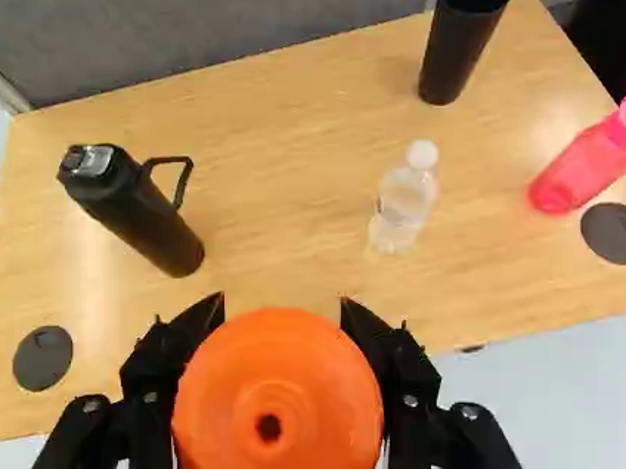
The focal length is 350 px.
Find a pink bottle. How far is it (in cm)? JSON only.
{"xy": [606, 151], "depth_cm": 38.4}
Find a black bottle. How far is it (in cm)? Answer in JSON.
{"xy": [99, 174], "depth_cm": 31.9}
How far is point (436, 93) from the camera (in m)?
0.579
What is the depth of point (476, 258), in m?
0.498
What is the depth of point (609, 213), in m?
0.495
